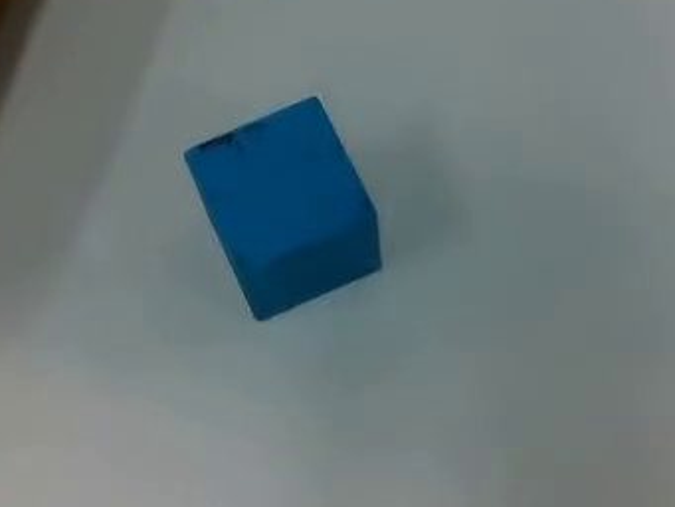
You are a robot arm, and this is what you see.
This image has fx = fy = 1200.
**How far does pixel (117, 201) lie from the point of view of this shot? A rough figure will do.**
approx. 45cm

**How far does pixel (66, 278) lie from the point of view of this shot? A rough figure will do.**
approx. 44cm

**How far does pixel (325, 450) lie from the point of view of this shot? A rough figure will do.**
approx. 41cm

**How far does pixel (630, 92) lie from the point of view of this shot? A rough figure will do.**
approx. 45cm

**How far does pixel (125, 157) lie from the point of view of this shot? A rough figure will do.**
approx. 46cm

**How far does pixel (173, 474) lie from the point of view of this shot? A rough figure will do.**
approx. 41cm

